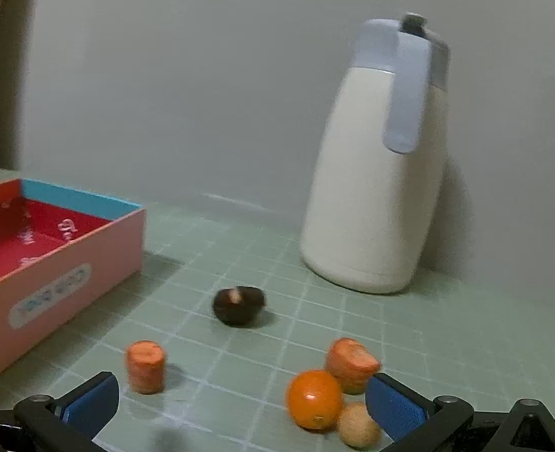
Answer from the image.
closer one? the box at (42,299) / the point at (431,156)
Return JSON. -> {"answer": "box at (42,299)"}
How far into the scene is the dark chestnut at (239,305), counting from the camera, in metres? Return JSON. -> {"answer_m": 0.256}
Tell me how far into the scene the small tan ball at (356,424) sits, measured from the camera. Use metres. Return JSON. -> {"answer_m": 0.170}
Measure the straight-line distance from the box at (42,299) to the dark chestnut at (239,305). Use metres. Return JSON. -> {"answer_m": 0.133}
Report the depth value at the grey lid at (374,47). Use metres. Return JSON. -> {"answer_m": 0.319}
